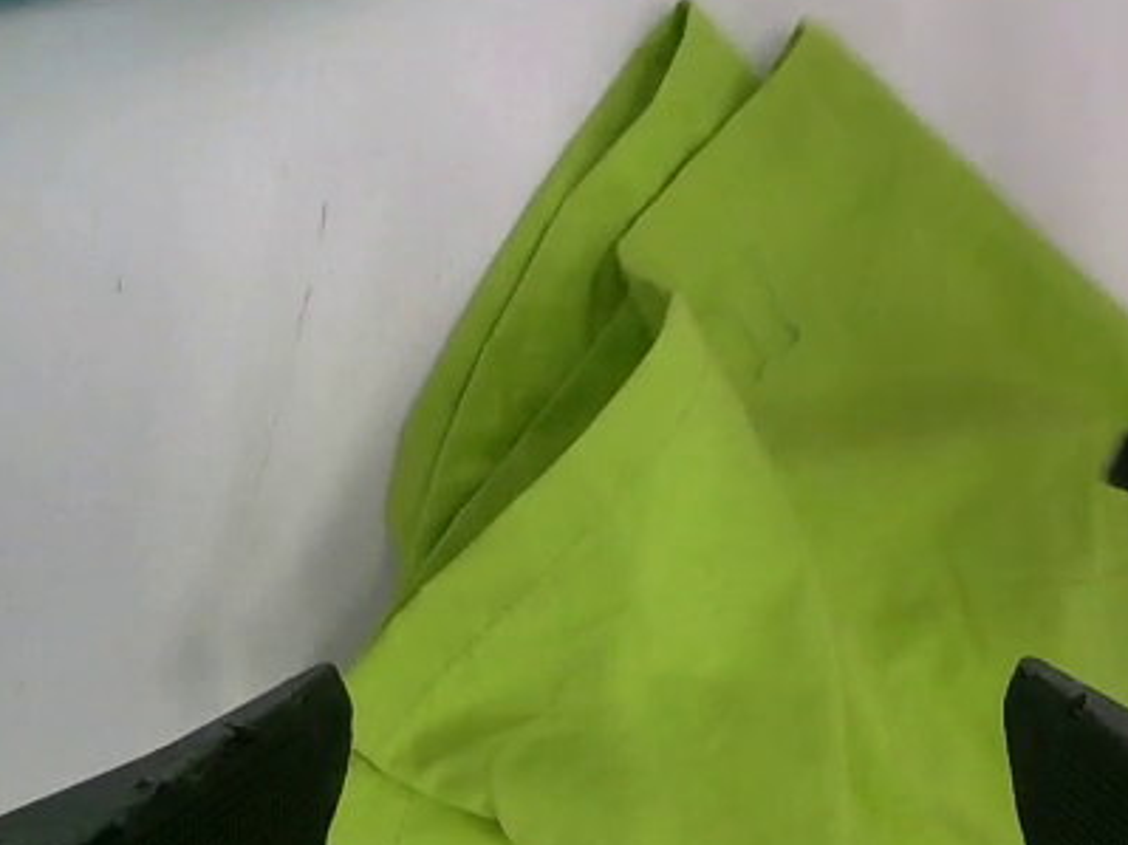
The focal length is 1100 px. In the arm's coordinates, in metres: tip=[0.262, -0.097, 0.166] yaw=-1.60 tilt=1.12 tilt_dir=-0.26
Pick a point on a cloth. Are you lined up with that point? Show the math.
Cloth: at (773, 411)
Spot straight below the gripper: (452, 717)
Gap right in the picture ≈ 0.106 m
Gap up in the picture ≈ 0.097 m
Picture right, in the arm's axes = (cos(yaw), sin(yaw)) = (cos(-1.60), sin(-1.60)) = (-0.029, -1.000)
Picture up, in the arm's axes = (-sin(yaw), cos(yaw)) = (1.000, -0.029)
Move = gap right · picture right + gap up · picture up = 0.106 · (-0.029, -1.000) + 0.097 · (1.000, -0.029) = (0.094, -0.109) m
Target = tip + move = (0.262, -0.097) + (0.094, -0.109) = (0.356, -0.206) m
Length of the move = √(0.094² + (-0.109)²) = 0.144 m
Lined up (within 0.02 m)? 0.144 ≥ 0.02, so no
